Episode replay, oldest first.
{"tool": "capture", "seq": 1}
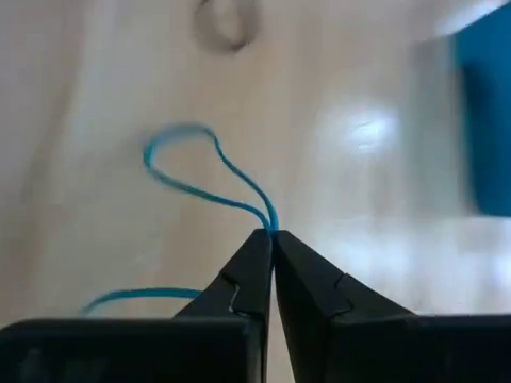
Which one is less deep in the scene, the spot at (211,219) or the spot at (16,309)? spot at (16,309)
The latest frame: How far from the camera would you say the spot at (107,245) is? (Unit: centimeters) 13.0
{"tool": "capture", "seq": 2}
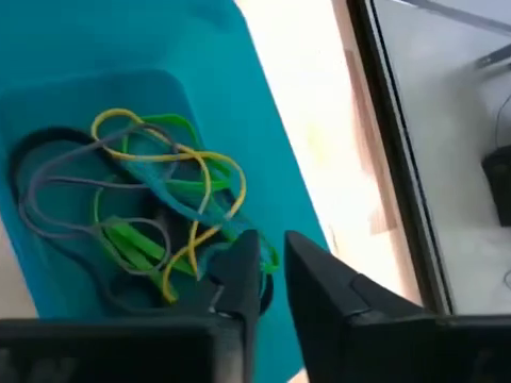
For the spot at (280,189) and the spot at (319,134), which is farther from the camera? spot at (319,134)
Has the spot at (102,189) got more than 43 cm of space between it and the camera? Nope
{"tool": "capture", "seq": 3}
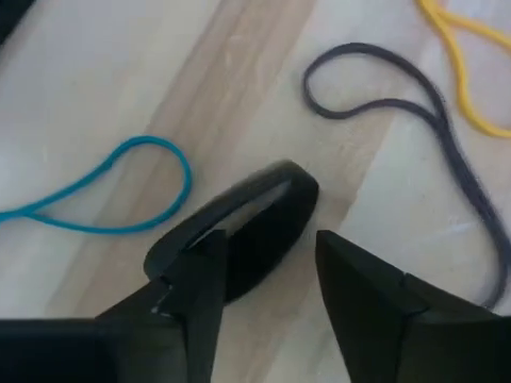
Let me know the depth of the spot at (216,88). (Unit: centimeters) 12.4
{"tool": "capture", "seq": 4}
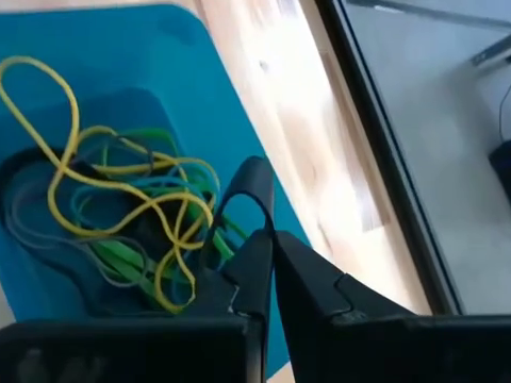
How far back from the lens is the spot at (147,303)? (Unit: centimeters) 18.5
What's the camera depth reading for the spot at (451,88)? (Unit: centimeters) 226.3
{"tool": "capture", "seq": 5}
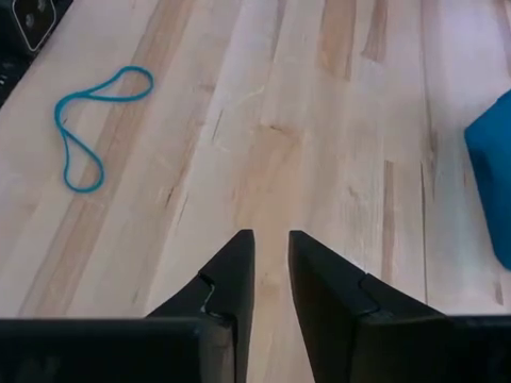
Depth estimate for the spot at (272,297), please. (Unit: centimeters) 25.4
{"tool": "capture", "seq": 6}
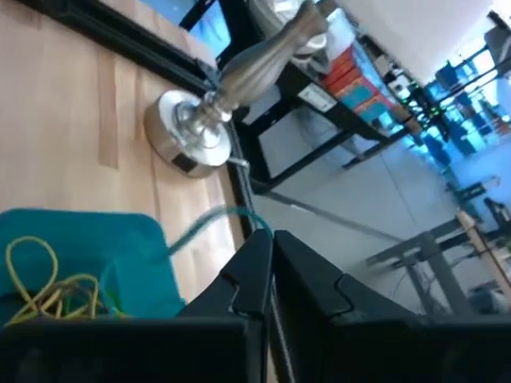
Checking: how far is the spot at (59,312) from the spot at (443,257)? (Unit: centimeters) 292.5
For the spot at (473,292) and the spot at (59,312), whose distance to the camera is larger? spot at (473,292)
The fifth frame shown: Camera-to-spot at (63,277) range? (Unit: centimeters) 21.4
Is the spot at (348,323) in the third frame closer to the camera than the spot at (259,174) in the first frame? Yep
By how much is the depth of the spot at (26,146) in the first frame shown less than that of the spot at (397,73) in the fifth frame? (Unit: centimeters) 28.7
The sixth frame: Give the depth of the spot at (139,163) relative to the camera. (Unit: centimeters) 40.8
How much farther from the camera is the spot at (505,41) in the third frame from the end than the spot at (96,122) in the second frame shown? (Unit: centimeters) 229.9
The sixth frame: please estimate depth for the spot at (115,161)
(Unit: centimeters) 38.2
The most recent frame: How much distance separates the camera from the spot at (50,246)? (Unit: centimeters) 25.7
